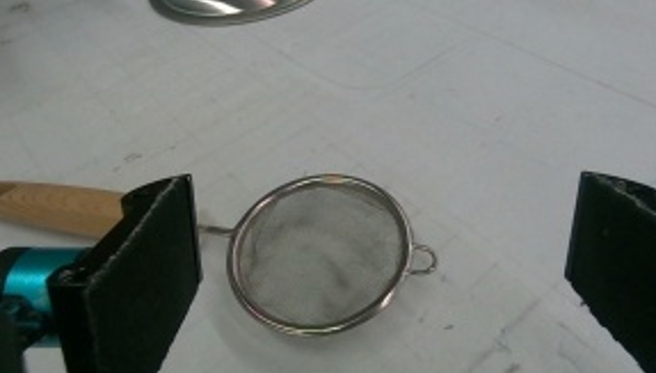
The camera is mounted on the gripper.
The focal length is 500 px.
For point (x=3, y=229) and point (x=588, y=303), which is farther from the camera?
Point (x=3, y=229)

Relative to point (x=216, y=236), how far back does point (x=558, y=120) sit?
3.2 cm

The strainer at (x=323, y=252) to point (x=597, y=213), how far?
11.9 cm

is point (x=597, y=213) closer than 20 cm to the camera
Yep

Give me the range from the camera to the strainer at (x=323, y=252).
19.6 cm

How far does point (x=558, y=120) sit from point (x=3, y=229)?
26.7 cm

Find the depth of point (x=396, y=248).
18.8 cm

